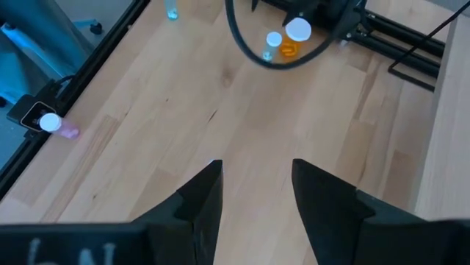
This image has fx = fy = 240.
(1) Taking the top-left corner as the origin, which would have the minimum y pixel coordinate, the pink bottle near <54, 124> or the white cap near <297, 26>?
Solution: the white cap
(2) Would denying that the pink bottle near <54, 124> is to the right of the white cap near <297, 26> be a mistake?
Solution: no
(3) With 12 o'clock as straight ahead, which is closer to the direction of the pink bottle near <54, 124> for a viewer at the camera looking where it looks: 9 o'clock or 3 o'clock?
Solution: 9 o'clock
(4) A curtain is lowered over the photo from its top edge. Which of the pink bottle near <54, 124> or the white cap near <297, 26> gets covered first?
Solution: the white cap
